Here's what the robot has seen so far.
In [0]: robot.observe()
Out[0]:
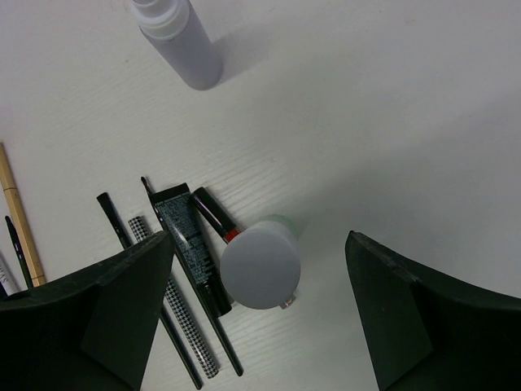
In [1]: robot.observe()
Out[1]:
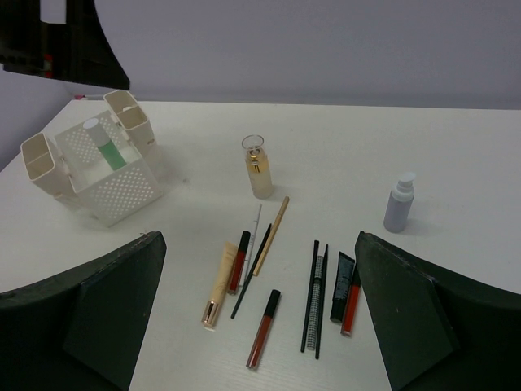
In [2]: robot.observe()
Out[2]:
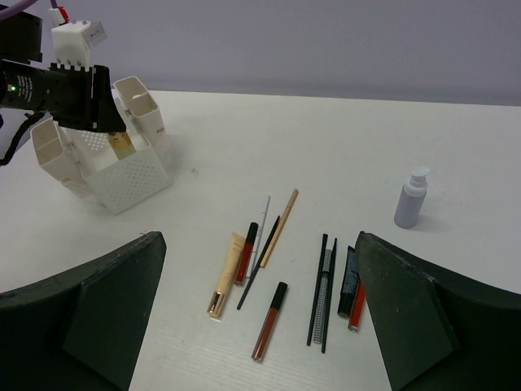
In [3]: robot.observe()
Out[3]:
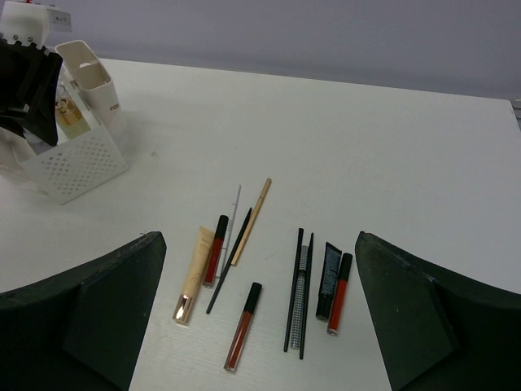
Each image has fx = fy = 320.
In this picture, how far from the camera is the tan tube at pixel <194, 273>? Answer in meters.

approx. 0.41m

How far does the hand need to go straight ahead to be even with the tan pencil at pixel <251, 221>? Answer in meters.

approx. 0.19m

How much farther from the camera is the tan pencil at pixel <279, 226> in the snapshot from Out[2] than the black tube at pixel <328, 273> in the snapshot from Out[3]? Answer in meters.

0.10m

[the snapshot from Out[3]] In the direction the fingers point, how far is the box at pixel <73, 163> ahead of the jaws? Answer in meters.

approx. 0.25m

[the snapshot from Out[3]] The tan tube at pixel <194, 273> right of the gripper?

no

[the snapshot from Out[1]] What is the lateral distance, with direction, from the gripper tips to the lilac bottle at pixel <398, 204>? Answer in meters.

right: 0.19m

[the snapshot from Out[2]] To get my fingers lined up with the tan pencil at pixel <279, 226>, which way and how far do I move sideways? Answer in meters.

right: 0.03m

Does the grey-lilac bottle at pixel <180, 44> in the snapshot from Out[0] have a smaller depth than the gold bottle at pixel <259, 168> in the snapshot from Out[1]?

yes

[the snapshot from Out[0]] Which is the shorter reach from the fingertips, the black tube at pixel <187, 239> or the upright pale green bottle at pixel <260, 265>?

the upright pale green bottle

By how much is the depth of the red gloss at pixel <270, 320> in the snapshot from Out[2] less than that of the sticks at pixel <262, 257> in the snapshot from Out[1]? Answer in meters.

0.07m

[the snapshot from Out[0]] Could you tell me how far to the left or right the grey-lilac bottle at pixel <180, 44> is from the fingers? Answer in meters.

left: 0.04m

